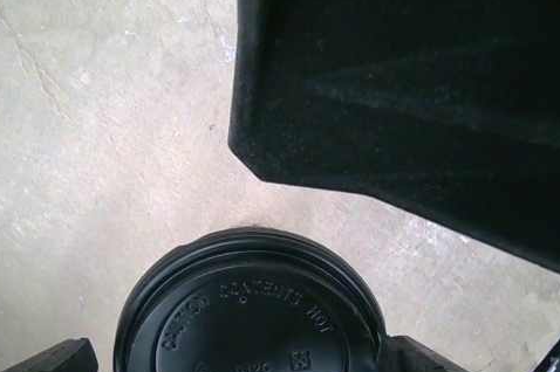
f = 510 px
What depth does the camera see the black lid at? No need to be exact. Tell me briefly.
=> Looks like 6 inches.
